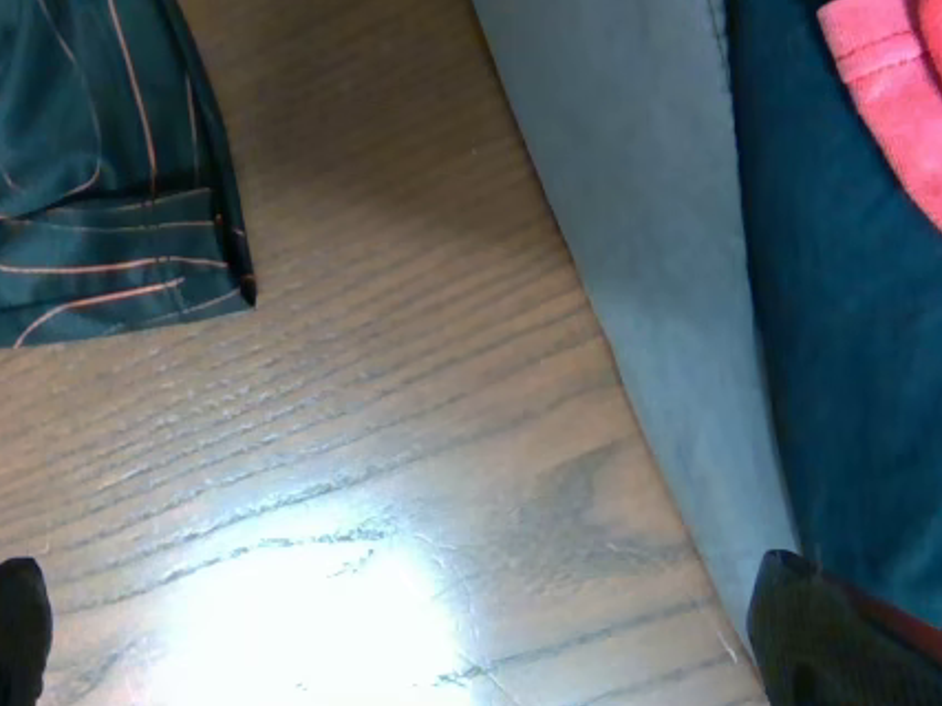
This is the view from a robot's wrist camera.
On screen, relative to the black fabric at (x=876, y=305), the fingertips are lower.
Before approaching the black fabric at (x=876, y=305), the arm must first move 4.3 in right and 0.5 in up.
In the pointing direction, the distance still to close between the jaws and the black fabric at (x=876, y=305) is 3.2 in.
